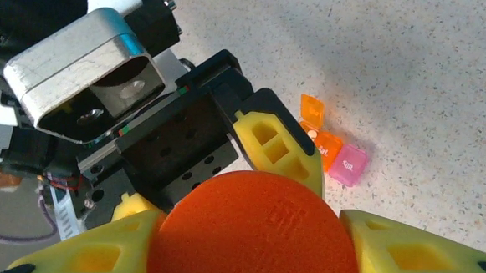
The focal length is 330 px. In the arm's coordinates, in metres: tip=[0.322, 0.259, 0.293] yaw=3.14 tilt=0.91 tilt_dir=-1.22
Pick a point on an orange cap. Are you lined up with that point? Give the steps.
Orange cap: pixel (250, 237)
Spot straight below the gripper: (253, 228)
Gap right in the image ~ 0.007 m
Gap up in the image ~ -0.002 m
Image right, in the arm's axes = (cos(yaw), sin(yaw)) = (cos(3.14), sin(3.14)) = (-1.000, 0.002)
Image up, in the arm's axes = (-sin(yaw), cos(yaw)) = (-0.002, -1.000)
Move = gap right * image right + gap up * image up = 0.007 * (-1.000, 0.002) + (-0.002) * (-0.002, -1.000) = (-0.007, 0.002) m
Target = tip + move = (0.322, 0.259) + (-0.007, 0.002) = (0.315, 0.261) m
Length of the move = sqrt((-0.007)**2 + 0.002**2) = 0.007 m
Lined up (within 0.02 m)? 0.007 < 0.02, so yes
